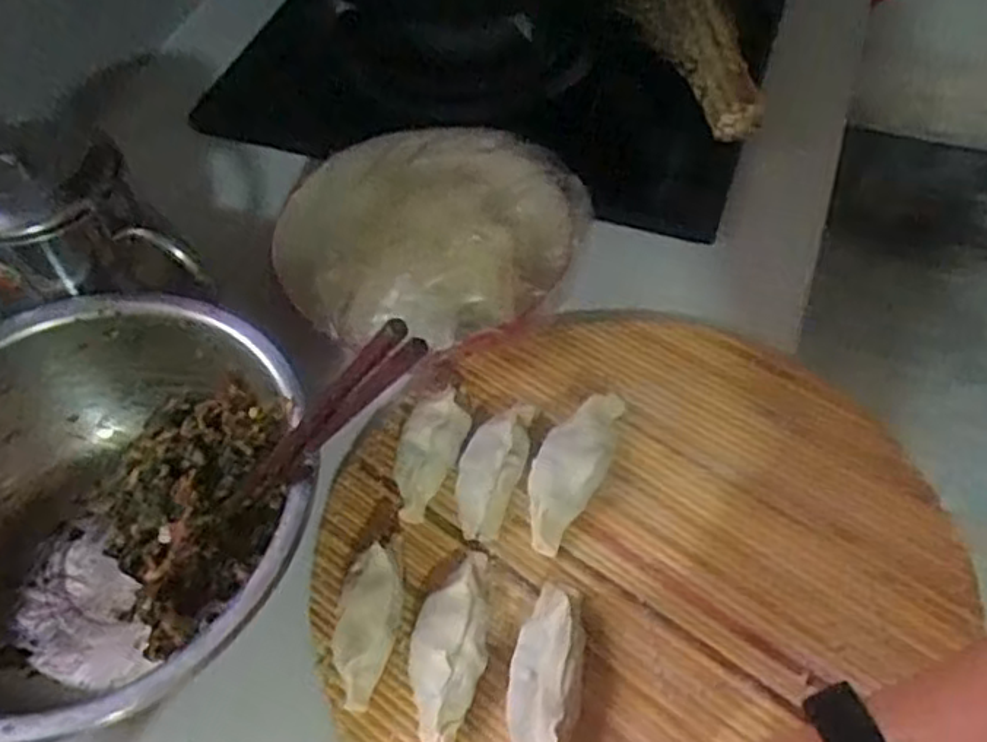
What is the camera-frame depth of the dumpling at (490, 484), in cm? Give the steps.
Opposite edges: (520, 403), (465, 540)
Physical span across the line of sight ≈ 8.4 cm
Span in the image = √((520 - 465)² + (540 - 403)²) = 148 px
Focal length ≈ 890 px
Distance from the camera = focal length · physical span / span in the image = 890 · 8.4 / 148 = 50.5 cm
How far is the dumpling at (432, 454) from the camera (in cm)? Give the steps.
Opposite edges: (456, 389), (399, 518)
Physical span across the line of sight ≈ 8.2 cm
Span in the image = √((456 - 399)² + (518 - 389)²) = 141 px
Distance from the camera = focal length · physical span / span in the image = 890 · 8.2 / 141 = 51.8 cm
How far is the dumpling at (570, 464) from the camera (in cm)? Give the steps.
Opposite edges: (618, 394), (531, 545)
Physical span across the line of sight ≈ 9.9 cm
Span in the image = √((618 - 531)² + (545 - 394)²) = 174 px
Distance from the camera = focal length · physical span / span in the image = 890 · 9.9 / 174 = 50.6 cm
